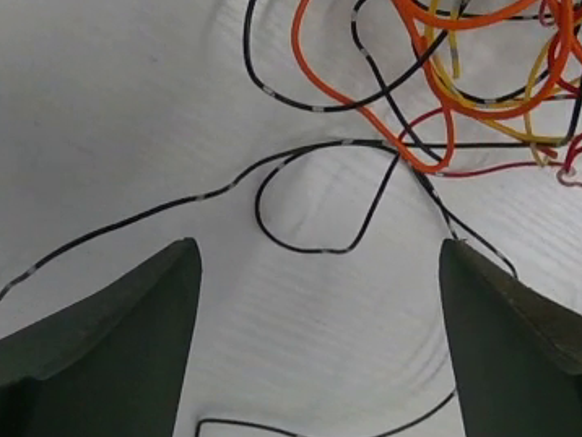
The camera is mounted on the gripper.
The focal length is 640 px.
Q: What's the straight distance from point (78, 52) over to point (202, 75), in centimeters?
A: 3.5 centimeters
Q: From where the camera is, is point (93, 335) the more distant one compared to point (158, 91)?
A: no
Q: ok so point (202, 75) and point (322, 403), which one is further away from the camera in this shot
A: point (322, 403)
Q: Estimate the distance between the camera and point (260, 223). I need it in centimeters.
A: 20.9 centimeters
